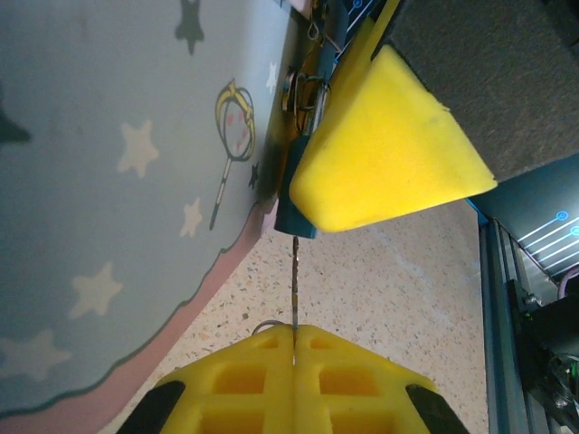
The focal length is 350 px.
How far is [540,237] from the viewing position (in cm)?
65.1

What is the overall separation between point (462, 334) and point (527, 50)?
0.313 meters

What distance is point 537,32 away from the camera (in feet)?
0.214

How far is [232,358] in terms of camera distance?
7.3cm

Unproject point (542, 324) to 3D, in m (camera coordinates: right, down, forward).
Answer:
(0.283, 0.121, 0.390)

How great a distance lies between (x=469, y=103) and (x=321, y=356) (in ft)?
0.194

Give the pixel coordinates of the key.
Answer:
(295, 281)

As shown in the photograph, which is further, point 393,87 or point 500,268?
point 500,268

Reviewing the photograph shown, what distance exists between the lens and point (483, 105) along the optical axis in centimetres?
6.9

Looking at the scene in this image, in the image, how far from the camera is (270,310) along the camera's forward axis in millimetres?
198

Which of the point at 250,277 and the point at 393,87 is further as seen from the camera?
the point at 250,277

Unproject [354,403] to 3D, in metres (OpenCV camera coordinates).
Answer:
(0.011, 0.032, 0.059)

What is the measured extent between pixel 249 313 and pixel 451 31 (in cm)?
15.8

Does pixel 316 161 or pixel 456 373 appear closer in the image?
pixel 316 161

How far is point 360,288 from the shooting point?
10.42 inches

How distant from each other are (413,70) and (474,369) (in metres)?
0.311

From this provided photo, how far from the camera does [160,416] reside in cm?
5.5

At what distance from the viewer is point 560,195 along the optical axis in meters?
0.614

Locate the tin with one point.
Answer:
(109, 181)
